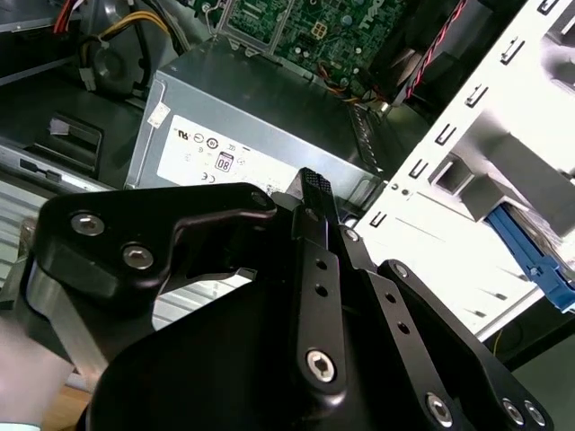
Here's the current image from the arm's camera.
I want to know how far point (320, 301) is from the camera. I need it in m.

0.079

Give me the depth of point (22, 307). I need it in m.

0.080

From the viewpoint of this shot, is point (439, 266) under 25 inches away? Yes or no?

Yes

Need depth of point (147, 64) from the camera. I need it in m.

0.324

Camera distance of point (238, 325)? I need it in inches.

2.9

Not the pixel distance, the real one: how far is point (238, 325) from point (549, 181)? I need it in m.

0.302

